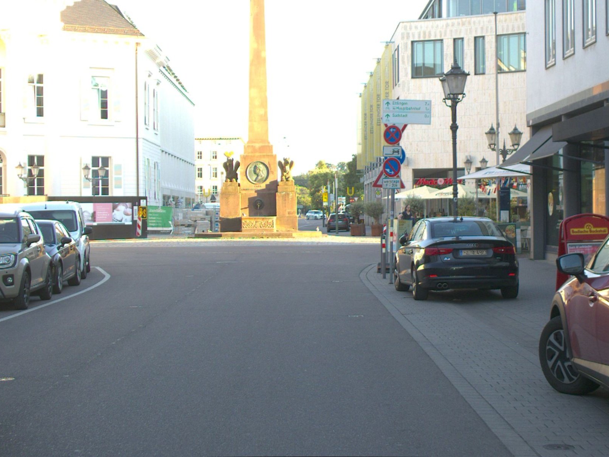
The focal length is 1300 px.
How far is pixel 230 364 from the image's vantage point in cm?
1286

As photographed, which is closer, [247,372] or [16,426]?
[16,426]

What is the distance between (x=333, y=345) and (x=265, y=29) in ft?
158

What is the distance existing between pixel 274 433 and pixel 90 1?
242ft

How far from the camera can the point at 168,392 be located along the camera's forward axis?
1088cm

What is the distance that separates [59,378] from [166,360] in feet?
5.18

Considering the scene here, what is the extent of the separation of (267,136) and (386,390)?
5083cm

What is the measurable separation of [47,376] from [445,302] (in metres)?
10.9

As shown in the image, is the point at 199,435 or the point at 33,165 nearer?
the point at 199,435

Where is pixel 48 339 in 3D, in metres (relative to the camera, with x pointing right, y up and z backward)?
(-3.00, -1.30, -15.29)

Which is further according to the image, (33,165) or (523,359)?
(33,165)

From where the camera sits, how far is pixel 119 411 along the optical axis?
9.78 meters

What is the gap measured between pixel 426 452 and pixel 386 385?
3057 millimetres

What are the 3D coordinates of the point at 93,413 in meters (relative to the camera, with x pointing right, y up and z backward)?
(-1.57, -1.37, -9.75)

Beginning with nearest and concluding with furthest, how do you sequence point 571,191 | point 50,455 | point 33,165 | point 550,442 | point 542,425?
point 50,455 < point 550,442 < point 542,425 < point 571,191 < point 33,165

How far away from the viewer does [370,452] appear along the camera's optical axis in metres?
8.26

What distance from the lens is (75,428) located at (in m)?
9.07

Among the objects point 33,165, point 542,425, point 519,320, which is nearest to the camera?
point 542,425

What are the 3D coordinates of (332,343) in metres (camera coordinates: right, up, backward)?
(0.32, -1.31, -14.93)

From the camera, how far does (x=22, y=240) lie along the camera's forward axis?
2260cm

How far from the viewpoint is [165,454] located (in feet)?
26.6

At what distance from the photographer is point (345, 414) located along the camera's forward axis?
32.0 feet

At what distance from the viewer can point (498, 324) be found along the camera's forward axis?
17.8 meters
